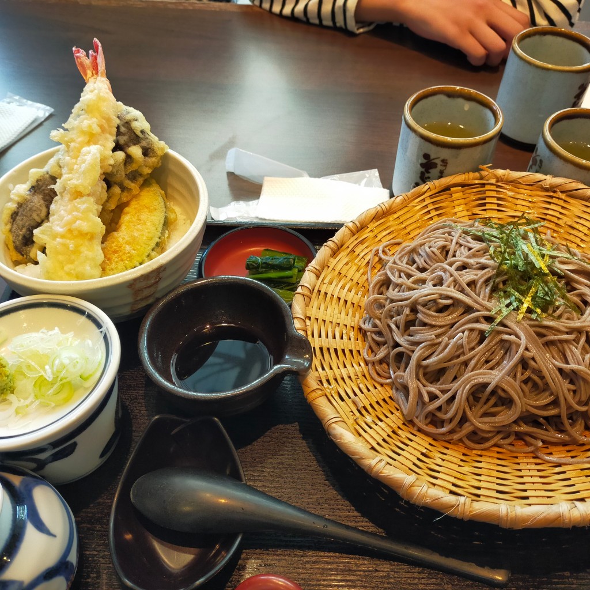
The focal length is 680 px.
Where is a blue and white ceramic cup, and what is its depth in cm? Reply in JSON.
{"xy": [445, 136], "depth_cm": 50.6}
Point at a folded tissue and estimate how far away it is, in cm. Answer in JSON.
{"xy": [299, 192], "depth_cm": 54.1}
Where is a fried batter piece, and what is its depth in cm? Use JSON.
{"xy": [80, 178], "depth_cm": 40.7}
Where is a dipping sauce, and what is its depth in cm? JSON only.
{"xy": [220, 360], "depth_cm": 42.3}
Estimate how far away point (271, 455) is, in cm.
39.8
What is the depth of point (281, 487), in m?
0.387
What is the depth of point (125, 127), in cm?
43.7
